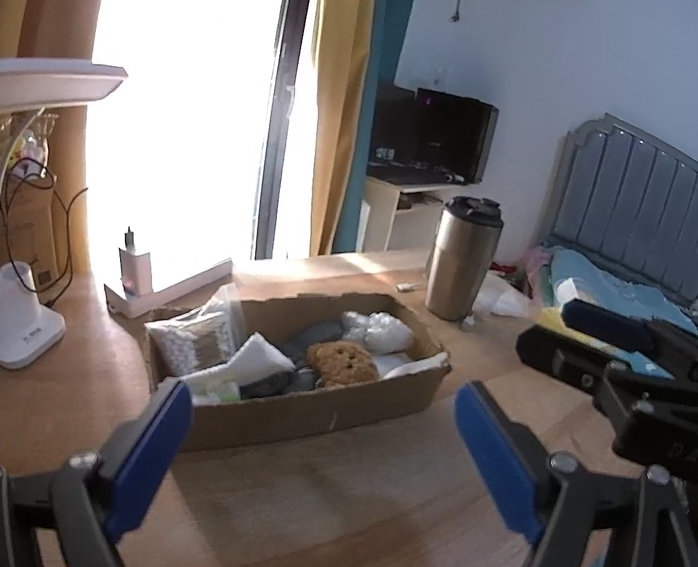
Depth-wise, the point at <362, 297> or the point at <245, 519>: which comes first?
point at <245, 519>
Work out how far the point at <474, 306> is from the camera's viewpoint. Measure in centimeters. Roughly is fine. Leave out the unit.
53
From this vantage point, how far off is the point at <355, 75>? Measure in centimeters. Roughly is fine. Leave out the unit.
101
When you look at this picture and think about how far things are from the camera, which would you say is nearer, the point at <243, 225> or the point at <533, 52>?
point at <243, 225>
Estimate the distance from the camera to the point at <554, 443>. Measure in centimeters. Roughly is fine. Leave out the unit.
33
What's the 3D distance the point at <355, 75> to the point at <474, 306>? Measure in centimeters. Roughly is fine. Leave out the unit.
84
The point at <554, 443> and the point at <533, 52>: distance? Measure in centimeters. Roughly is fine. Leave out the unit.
217
